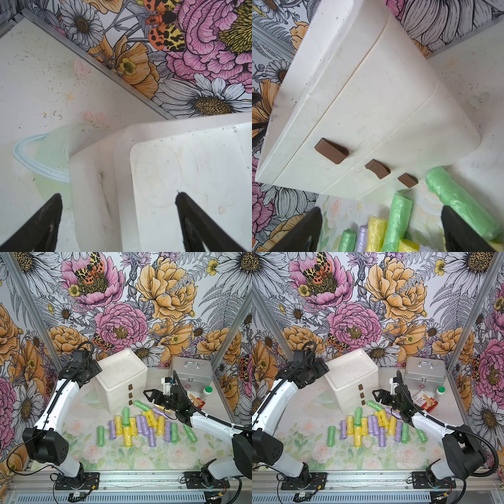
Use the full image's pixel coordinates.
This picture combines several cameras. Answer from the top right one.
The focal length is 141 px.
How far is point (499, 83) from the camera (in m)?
0.251
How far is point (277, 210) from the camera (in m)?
0.571
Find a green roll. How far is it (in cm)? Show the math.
Pixel: (398, 218)
Edges: (388, 222), (408, 227)
Apparent size = sqrt((408 - 388)^2 + (227 - 222)^2) = 21 px
Physical size: about 3.6 cm
Depth = focal length * physical size / apparent size = 141 * 3.6 / 21 = 24.2 cm
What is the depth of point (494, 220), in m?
0.178
